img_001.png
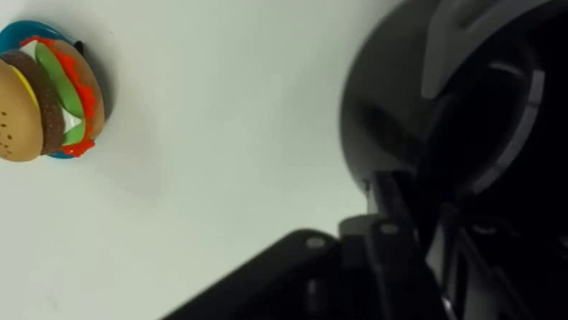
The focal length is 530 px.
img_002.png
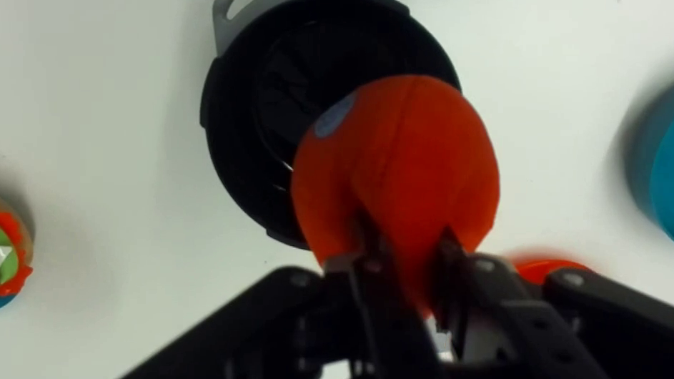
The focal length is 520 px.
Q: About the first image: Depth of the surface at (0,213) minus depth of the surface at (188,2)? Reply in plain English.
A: by 0.152 m
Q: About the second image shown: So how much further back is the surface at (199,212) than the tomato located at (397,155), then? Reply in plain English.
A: Around 0.179 m, I think.
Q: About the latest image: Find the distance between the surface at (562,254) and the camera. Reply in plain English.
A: Looks like 0.352 m.
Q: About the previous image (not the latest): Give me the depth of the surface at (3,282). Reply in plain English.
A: 0.500 m or so.
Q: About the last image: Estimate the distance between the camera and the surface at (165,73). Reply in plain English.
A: I'd say 0.301 m.
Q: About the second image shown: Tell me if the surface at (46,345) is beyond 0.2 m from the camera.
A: yes
